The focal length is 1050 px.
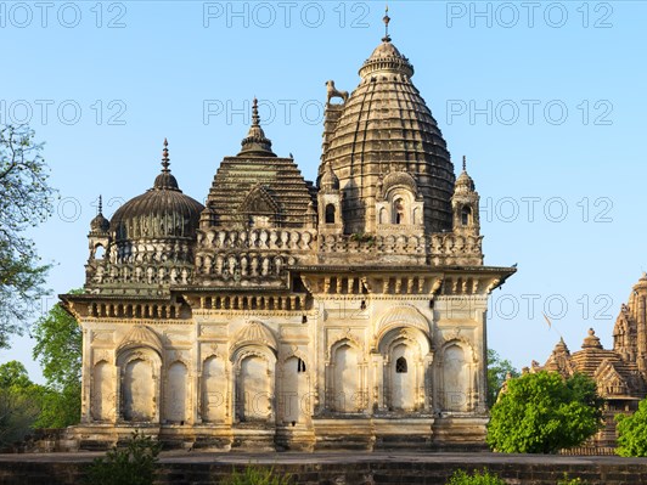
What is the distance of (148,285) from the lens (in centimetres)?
3506

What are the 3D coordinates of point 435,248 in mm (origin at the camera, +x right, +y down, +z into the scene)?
(3588, 194, 33535)

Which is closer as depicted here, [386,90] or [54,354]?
[386,90]

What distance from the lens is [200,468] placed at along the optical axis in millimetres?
24684

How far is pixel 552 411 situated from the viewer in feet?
148

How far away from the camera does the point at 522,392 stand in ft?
150

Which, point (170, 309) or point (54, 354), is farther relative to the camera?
point (54, 354)

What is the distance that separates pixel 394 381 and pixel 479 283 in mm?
4091

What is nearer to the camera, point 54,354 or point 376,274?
point 376,274

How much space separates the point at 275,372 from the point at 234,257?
4026 mm

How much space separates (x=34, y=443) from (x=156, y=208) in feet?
31.6

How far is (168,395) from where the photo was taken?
114ft

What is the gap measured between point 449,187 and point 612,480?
557 inches

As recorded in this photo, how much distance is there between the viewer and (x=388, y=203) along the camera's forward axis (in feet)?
111

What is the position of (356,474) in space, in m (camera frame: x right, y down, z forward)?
(0.78, 5.42, 24.55)

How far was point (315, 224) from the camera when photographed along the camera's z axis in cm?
3506

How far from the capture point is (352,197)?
3572 cm

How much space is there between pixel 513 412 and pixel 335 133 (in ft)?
50.9

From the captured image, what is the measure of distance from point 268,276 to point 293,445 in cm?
553

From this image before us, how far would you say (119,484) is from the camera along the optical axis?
21.6 meters

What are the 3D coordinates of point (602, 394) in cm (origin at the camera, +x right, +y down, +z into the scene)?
(1820, 991, 6858)
